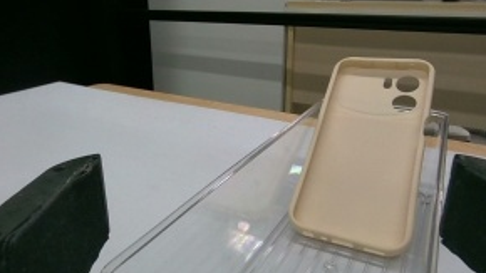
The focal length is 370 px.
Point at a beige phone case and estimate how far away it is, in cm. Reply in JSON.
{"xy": [364, 159], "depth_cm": 26.8}
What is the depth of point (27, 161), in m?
0.37
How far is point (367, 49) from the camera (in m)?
1.37
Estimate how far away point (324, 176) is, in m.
0.27
